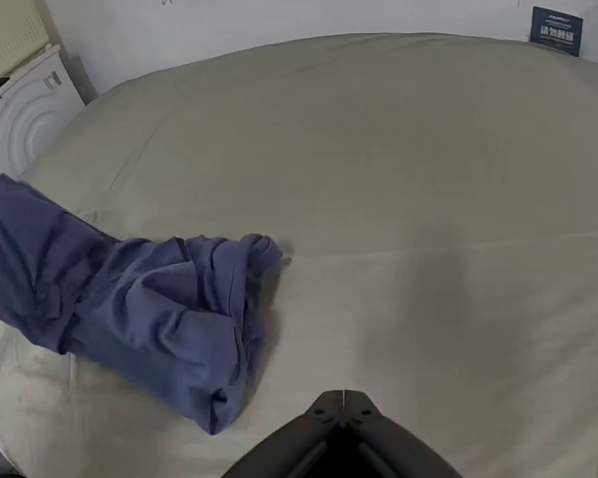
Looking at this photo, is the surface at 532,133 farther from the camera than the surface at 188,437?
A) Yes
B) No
A

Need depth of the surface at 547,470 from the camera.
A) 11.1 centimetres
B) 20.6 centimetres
A

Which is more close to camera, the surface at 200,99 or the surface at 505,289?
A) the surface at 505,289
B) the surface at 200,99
A

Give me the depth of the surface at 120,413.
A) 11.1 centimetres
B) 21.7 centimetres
B

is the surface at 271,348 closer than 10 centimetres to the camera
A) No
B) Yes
A

